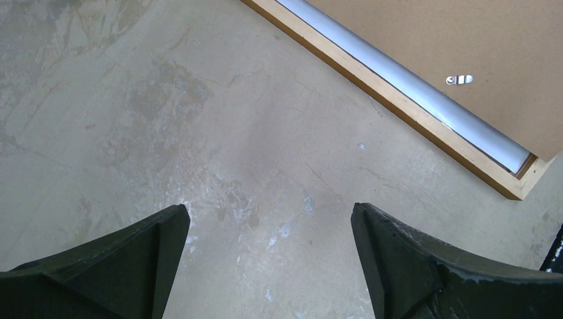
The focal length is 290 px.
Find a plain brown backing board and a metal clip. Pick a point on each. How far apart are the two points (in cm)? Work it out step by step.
Plain brown backing board: pixel (493, 40), depth ≈ 30.5 cm
Metal clip: pixel (456, 79), depth ≈ 30.8 cm
Gap across the image ≈ 5.7 cm
Depth gap = 30.8 - 30.5 = 0.3 cm
Total distance = √(gap across the image² + depth gap²) = √(5.7² + 0.3²) = 5.7 cm
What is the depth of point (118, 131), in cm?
32.4
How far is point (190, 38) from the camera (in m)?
0.327
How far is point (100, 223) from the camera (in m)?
0.320
